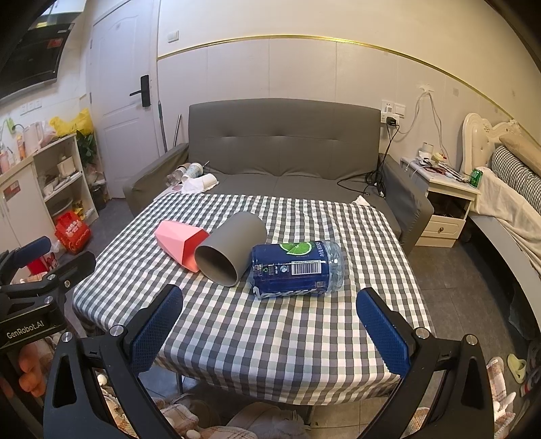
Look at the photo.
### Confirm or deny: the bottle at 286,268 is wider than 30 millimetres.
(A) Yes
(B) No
A

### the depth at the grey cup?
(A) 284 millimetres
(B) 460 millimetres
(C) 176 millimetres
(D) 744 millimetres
A

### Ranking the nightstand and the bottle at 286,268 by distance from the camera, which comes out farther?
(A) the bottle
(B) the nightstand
B

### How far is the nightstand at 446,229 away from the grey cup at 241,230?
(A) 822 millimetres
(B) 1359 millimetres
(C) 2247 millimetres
B

